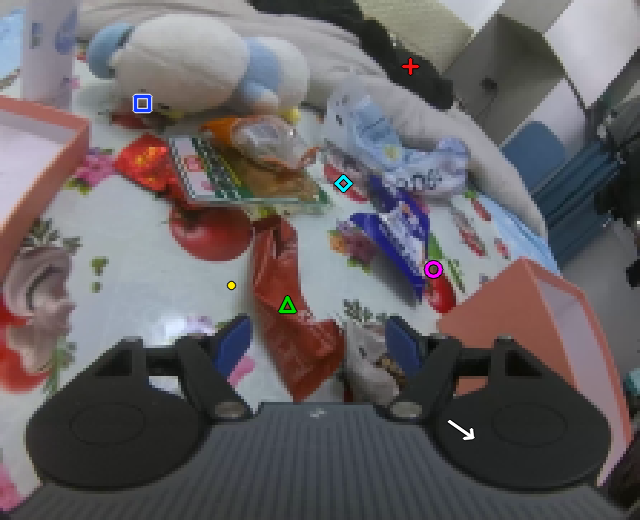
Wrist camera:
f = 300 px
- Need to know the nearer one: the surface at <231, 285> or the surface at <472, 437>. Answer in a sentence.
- Of the surface at <231, 285> and the surface at <472, 437>, the shallower in depth is the surface at <472, 437>.
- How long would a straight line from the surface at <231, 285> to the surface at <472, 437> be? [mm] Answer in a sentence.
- The surface at <231, 285> and the surface at <472, 437> are 180 mm apart.
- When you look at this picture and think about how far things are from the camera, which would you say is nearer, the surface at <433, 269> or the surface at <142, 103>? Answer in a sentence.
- In the comparison between the surface at <433, 269> and the surface at <142, 103>, the closer to the camera is the surface at <142, 103>.
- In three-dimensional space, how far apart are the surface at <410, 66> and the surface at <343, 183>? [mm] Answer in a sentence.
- From the surface at <410, 66> to the surface at <343, 183> it is 504 mm.
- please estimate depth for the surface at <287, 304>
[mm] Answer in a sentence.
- The distance between the lens and the surface at <287, 304> is 183 mm.
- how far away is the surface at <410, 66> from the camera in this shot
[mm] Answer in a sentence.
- The depth of the surface at <410, 66> is 615 mm.
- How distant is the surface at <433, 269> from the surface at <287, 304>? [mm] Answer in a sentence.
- The surface at <287, 304> and the surface at <433, 269> are 226 mm apart.
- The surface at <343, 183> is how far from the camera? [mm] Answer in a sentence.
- From the viewpoint of this photo, the surface at <343, 183> is 347 mm away.
